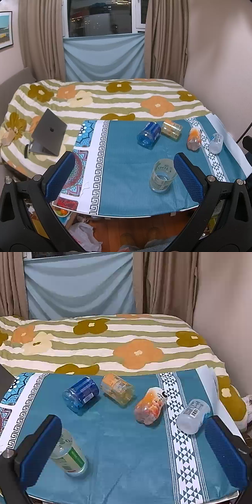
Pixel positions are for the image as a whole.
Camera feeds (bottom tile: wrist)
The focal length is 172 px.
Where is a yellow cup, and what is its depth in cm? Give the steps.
Pixel: (118, 389)
Endpoints: (101, 380), (132, 399)
Size in the image = √((132 - 101)² + (399 - 380)²) = 36 px
Physical size ≈ 9.9 cm
Depth = focal length · physical size / size in the image = 172 · 9.9 / 36 = 47.3 cm
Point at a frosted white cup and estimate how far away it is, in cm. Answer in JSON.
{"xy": [194, 416], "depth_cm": 35.9}
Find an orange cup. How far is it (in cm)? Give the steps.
Pixel: (150, 405)
Endpoints: (138, 422), (163, 390)
Size in the image = √((163 - 138)² + (422 - 390)²) = 41 px
Physical size ≈ 10.0 cm
Depth = focal length · physical size / size in the image = 172 · 10.0 / 41 = 42.0 cm
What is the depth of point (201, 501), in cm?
24.9
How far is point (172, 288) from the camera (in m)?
1.423
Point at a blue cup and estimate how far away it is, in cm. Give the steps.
Pixel: (81, 392)
Endpoints: (73, 385), (87, 402)
Size in the image = √((87 - 73)² + (402 - 385)²) = 22 px
Physical size ≈ 5.8 cm
Depth = focal length · physical size / size in the image = 172 · 5.8 / 22 = 45.3 cm
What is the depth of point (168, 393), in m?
0.496
